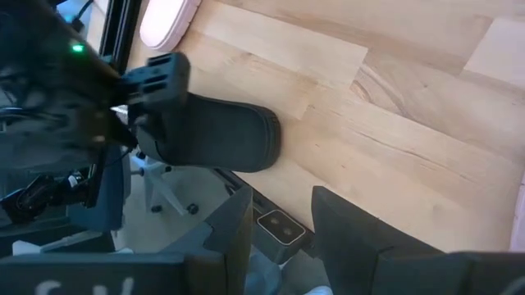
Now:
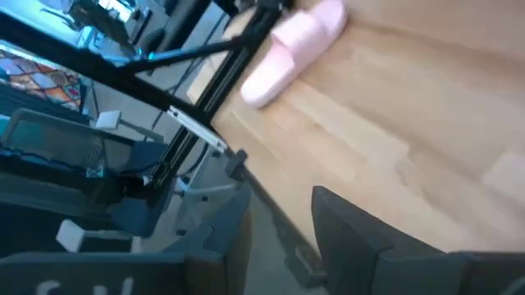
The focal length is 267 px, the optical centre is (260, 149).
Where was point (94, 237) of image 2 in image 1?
[60, 246]
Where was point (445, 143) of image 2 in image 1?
[411, 32]
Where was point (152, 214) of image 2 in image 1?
[114, 204]
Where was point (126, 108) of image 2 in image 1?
hidden
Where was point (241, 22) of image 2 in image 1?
out of view
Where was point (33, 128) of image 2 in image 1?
out of view
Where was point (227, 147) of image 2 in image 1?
hidden
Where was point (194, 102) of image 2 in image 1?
hidden
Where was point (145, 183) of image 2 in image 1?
[73, 185]
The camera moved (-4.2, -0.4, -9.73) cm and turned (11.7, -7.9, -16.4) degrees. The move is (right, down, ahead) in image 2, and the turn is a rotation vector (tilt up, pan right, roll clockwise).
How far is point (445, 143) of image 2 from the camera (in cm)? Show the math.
In image 1: (411, 32)
Lens distortion: small
Without the rotation = (411, 32) rotated by (-11.7, 7.9, 16.4) degrees = (475, 137)
Parallax in x = 475 - 445 = 30 px
Pixels from centre = 475 - 260 = 215 px
Depth = (focal length * move right - pixels from centre * move ahead) / parallax = (267 * (-4.2) - 215 * (-9.73)) / 30 = (-1121.4 - (-2091.95)) / 30 = 970.55 / 30 = 32.4 cm
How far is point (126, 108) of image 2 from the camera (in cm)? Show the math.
In image 1: hidden, so can't triangulate
Depth by eye ≈ 343.0 cm
